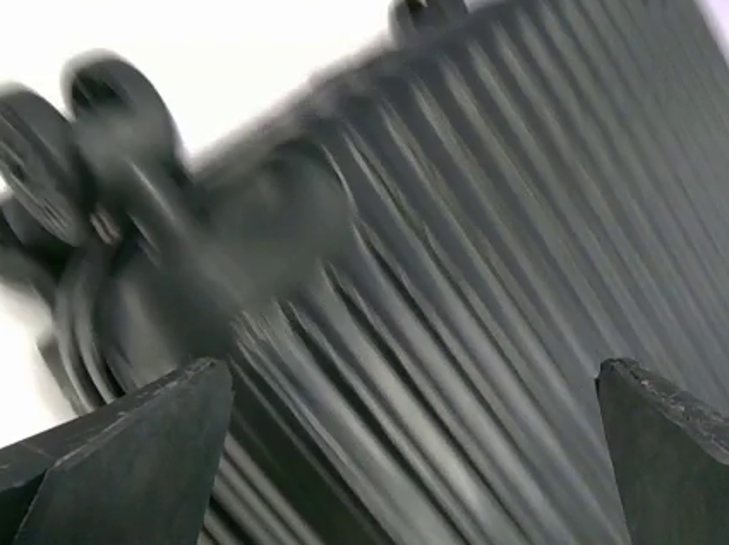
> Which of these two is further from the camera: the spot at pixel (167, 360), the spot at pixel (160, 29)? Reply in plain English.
Looks like the spot at pixel (160, 29).
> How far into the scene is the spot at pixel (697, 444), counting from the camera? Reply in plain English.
Maybe 8.6 cm.
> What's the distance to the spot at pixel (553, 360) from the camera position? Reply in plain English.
I'd estimate 27.2 cm.
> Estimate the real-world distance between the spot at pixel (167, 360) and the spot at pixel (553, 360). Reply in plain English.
My estimate is 15.0 cm.
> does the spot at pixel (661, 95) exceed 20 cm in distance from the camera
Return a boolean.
true
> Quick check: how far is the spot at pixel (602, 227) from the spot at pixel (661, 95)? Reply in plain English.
I get 10.2 cm.
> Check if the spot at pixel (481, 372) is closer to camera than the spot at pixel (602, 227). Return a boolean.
true
